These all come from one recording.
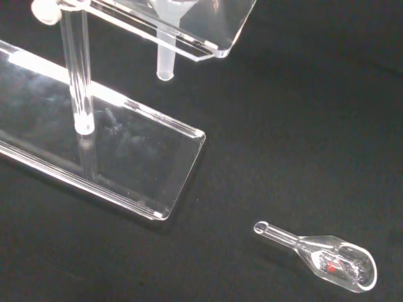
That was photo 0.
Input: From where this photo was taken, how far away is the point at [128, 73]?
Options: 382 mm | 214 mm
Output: 382 mm
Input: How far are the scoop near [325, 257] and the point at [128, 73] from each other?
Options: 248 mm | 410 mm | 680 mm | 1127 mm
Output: 248 mm
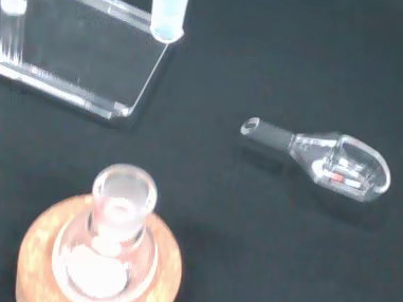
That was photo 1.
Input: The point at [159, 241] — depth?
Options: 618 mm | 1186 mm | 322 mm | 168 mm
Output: 322 mm
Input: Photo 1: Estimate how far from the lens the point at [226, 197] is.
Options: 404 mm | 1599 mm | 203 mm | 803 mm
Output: 404 mm
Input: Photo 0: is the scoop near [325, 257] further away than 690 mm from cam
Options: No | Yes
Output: No
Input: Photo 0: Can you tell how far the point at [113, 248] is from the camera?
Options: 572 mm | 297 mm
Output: 297 mm
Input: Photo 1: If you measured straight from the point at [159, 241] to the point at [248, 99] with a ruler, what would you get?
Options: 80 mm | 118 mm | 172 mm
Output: 172 mm
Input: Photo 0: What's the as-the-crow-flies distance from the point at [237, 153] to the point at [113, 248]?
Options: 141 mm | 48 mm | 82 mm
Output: 141 mm
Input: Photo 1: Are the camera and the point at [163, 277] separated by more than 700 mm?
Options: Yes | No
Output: No
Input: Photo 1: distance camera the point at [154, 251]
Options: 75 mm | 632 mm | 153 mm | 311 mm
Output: 311 mm
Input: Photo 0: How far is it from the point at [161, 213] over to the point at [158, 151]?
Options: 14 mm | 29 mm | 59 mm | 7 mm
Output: 59 mm
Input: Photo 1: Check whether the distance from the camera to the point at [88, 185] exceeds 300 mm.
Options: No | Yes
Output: Yes
